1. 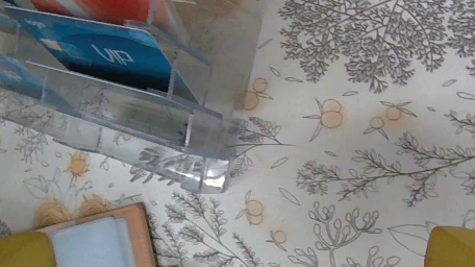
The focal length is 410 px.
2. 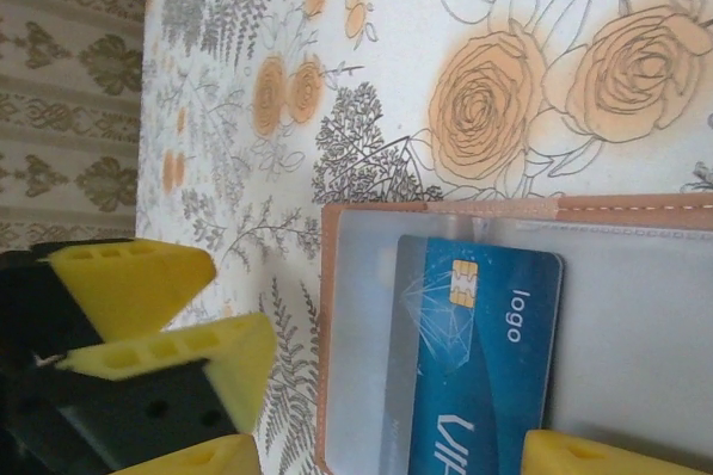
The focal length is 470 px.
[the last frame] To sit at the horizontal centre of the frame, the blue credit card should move left.
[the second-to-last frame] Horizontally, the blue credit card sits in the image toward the left.
